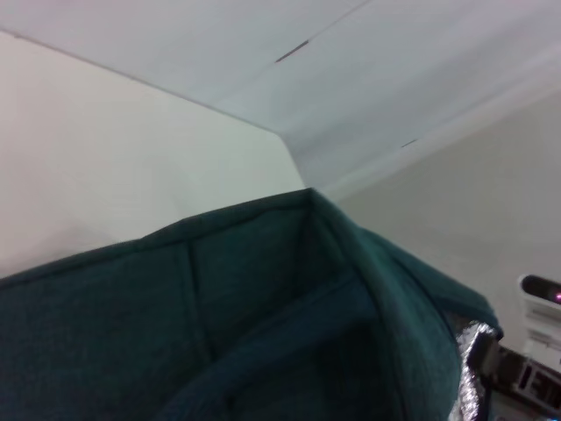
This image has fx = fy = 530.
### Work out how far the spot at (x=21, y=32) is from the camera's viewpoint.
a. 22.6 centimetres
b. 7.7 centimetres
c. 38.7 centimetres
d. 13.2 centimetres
c.

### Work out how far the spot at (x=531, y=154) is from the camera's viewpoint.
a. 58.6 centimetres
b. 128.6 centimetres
b.

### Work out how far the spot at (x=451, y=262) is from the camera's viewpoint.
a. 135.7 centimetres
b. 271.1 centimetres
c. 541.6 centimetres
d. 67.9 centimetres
a.

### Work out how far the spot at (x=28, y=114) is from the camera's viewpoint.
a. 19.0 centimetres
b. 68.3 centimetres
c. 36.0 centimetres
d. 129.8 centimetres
c.

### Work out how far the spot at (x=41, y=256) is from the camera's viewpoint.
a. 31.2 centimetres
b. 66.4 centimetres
a.

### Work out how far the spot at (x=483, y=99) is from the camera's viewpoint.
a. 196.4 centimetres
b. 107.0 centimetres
b.

